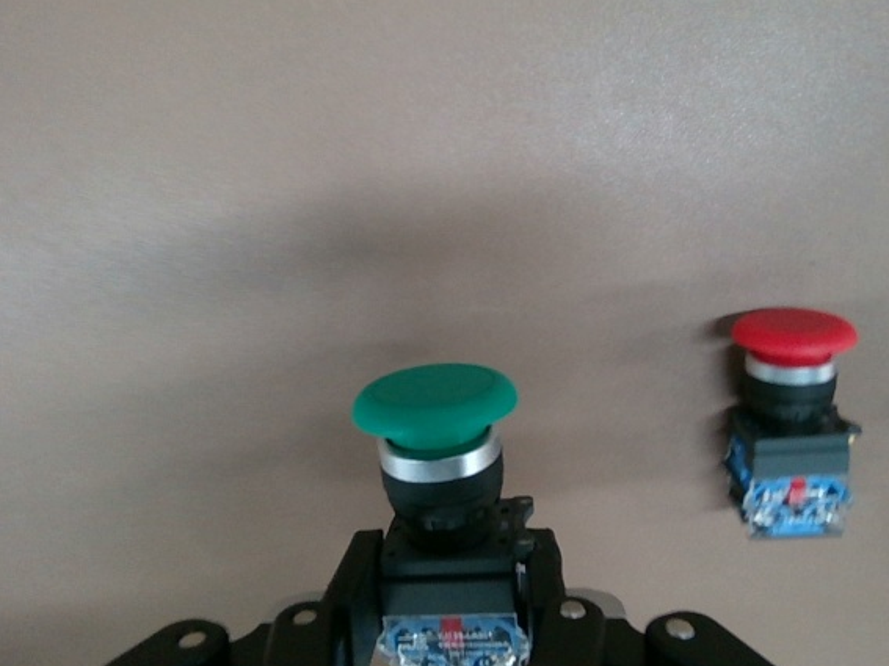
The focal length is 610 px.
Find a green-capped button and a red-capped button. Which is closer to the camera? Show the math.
Green-capped button: at (431, 409), depth ≈ 13.6 cm
Red-capped button: at (787, 337), depth ≈ 19.7 cm
Depths: 13.6 < 19.7
Closer: green-capped button
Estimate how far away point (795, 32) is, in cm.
19.6
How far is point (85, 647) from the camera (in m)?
0.288
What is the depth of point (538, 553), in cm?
14.4
